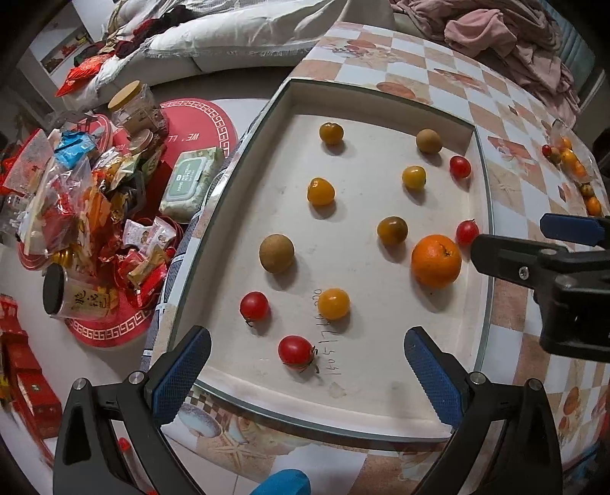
### Between point [393, 358] and point [256, 263], what's the distance?
A. 121.5 centimetres B. 57.0 centimetres C. 12.5 centimetres D. 26.7 centimetres
C

### Distance from point [445, 242] to point [145, 325]?
A. 90.5 centimetres B. 48.6 centimetres C. 168.5 centimetres D. 26.1 centimetres
B

### Which one is less deep in the scene, point [485, 325] or point [145, 325]?
A. point [145, 325] B. point [485, 325]
B

### how far away is point [219, 83] from the camera in this shot
A. 106.5 centimetres B. 58.3 centimetres
A

### From the camera, how far is point [256, 263]?
A. 17.7 centimetres B. 8.5 centimetres C. 4.1 centimetres
A

### Estimate the distance between the camera and point [143, 279].
A. 14.4 centimetres B. 9.4 centimetres C. 22.2 centimetres D. 34.0 centimetres
D

